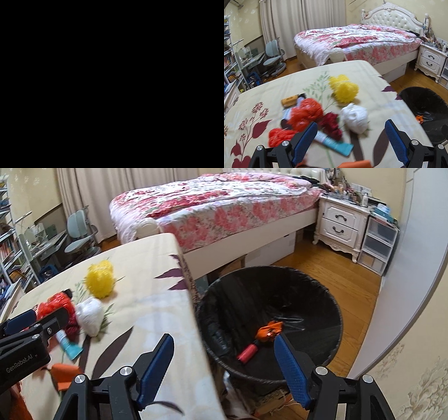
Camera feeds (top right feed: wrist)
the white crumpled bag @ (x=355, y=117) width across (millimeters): 45
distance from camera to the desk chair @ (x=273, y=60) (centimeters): 162
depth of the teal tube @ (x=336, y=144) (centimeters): 16
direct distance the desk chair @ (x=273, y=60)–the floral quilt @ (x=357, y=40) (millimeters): 1940
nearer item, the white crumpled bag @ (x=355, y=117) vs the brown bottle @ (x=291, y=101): white crumpled bag
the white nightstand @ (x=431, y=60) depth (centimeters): 125
